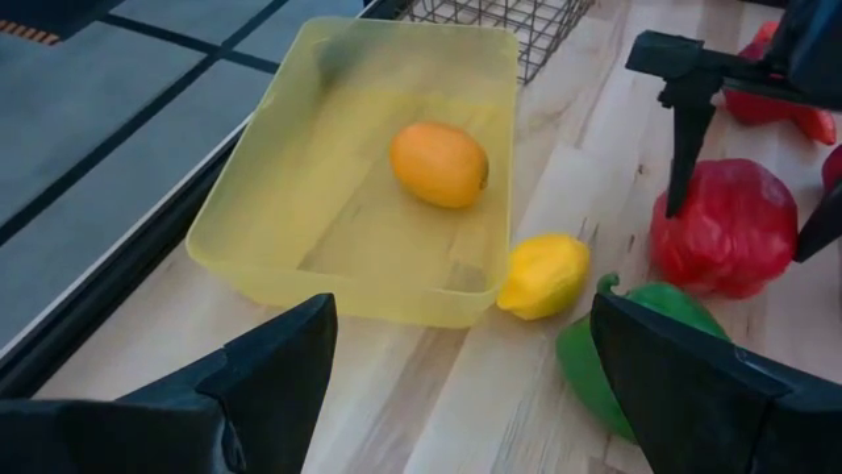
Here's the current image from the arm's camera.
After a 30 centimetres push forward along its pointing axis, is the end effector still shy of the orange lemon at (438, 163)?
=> No.
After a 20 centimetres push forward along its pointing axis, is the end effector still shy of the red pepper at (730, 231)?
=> No.
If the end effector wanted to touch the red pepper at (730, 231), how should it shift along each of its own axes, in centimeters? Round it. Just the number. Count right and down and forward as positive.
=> (17, 2, 14)
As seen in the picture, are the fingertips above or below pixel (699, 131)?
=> Below.
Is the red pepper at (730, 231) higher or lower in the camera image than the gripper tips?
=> Higher.
